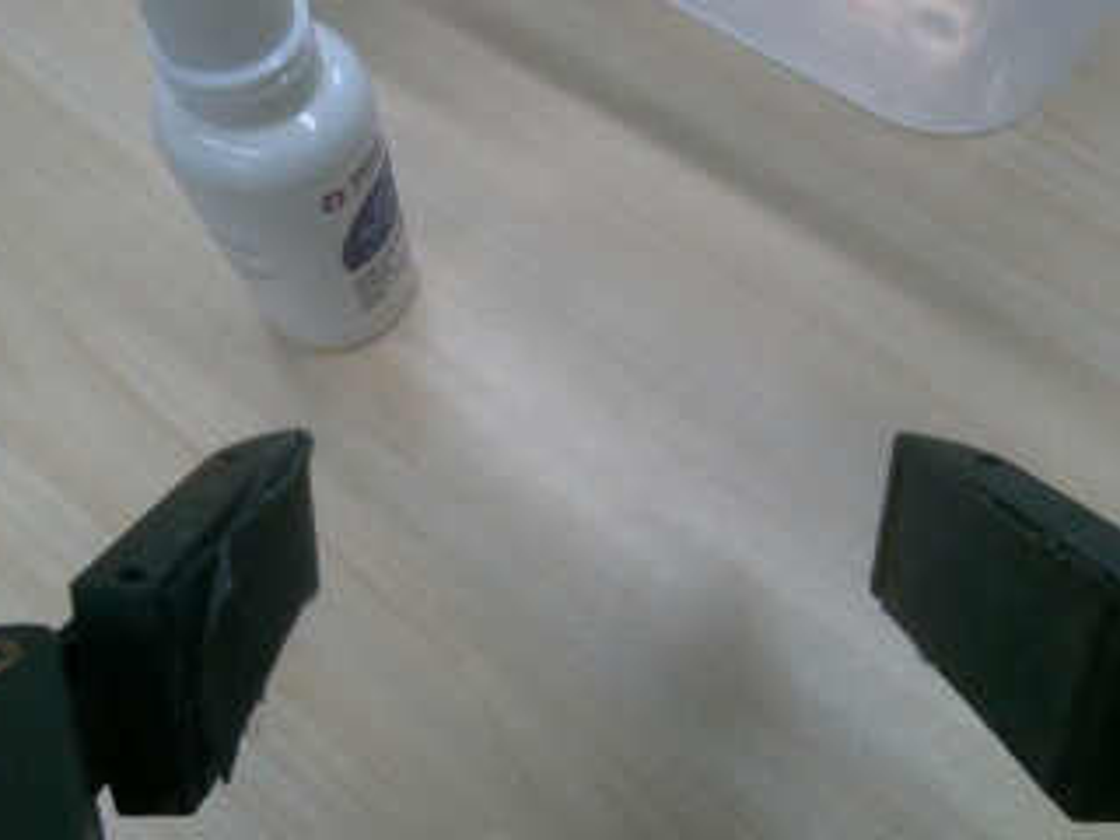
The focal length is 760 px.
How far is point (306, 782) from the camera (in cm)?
11.9
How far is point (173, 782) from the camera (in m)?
0.066
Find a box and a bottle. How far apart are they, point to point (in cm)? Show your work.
Box: pixel (918, 61), depth ~ 16.3 cm
Bottle: pixel (299, 166), depth ~ 10.1 cm
Offset in the image plane ~ 12.4 cm
Depth offset = 16.3 - 10.1 = 6.2 cm
Total distance = sqrt(offset in the image plane**2 + depth offset**2) = sqrt(12.4**2 + 6.2**2) = 13.9 cm
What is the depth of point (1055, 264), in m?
0.148
